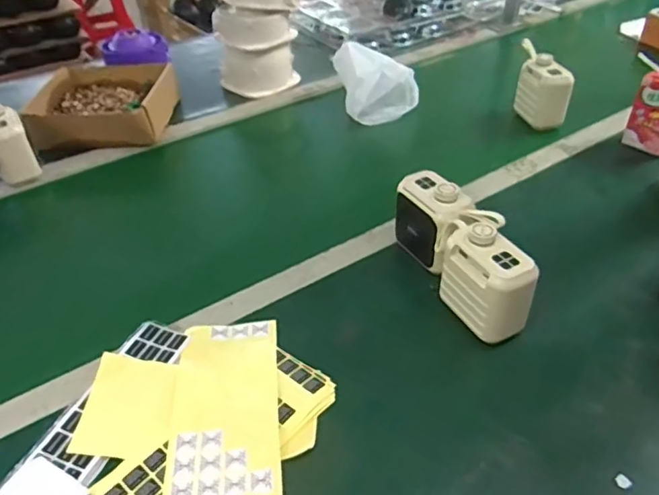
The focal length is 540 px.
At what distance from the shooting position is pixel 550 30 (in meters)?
1.652

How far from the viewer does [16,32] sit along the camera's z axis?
2.212m

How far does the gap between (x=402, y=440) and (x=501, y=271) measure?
6.91 inches

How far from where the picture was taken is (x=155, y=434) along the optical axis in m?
0.466

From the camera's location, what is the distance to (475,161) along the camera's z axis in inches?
36.79

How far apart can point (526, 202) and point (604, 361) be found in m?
0.267

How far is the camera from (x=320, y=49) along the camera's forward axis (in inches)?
50.82

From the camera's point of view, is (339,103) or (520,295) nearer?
(520,295)

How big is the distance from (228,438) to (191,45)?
3.747ft

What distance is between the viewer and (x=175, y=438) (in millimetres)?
462

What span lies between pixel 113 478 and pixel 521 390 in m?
0.365

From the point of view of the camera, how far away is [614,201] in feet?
2.370

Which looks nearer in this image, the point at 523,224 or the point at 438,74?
the point at 523,224

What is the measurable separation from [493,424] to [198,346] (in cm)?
29.1

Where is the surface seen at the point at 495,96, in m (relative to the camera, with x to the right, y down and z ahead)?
(0.374, -0.340, 1.207)

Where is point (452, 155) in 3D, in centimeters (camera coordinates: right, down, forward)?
(21.7, -16.3, 94.7)

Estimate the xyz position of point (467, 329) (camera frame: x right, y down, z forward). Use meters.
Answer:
(0.142, 0.085, 0.553)

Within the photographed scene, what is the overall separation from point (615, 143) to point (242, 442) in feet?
2.362

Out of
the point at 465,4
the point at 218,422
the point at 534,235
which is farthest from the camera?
the point at 465,4

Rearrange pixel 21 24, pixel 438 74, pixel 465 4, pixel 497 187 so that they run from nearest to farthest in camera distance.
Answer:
pixel 497 187
pixel 438 74
pixel 465 4
pixel 21 24

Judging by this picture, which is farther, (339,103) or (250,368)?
(339,103)

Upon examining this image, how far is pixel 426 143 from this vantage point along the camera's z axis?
37.67 inches

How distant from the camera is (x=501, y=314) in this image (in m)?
0.507
